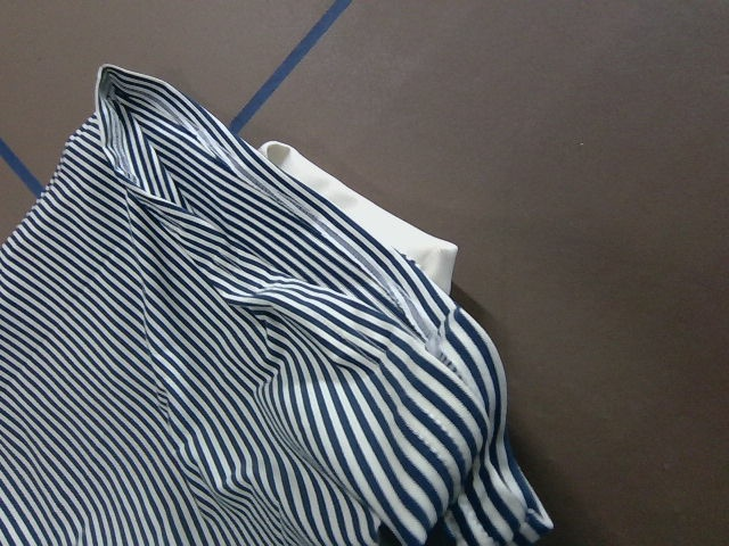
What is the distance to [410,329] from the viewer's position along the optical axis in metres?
0.266

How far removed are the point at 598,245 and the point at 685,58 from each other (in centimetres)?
11.8

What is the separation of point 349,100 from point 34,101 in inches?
10.34

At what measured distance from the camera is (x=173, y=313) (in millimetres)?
340

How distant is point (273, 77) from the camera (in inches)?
14.32

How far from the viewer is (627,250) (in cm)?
28.8

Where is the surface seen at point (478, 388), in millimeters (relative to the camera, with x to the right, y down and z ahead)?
(52, 54, 243)

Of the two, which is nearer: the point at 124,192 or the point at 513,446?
the point at 513,446

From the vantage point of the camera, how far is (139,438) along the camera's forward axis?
1.141 ft

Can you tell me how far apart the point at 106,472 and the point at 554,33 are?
402 millimetres

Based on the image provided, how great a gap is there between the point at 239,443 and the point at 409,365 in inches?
5.12

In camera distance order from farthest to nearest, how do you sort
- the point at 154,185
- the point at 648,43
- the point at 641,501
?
the point at 154,185 > the point at 648,43 > the point at 641,501

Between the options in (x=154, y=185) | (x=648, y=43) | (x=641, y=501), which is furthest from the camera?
(x=154, y=185)

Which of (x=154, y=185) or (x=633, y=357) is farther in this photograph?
(x=154, y=185)

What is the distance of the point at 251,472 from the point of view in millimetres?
306

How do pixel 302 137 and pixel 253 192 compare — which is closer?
pixel 253 192

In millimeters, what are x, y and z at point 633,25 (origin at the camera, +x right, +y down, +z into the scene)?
(157, -144, 307)

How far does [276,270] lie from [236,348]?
0.056 metres

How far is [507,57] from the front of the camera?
32.4 centimetres

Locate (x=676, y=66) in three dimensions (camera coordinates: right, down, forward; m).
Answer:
(0.176, -0.117, 0.298)

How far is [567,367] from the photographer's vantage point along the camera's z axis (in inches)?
11.31

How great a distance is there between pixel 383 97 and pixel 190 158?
0.430ft

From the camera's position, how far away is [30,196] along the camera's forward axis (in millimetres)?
403
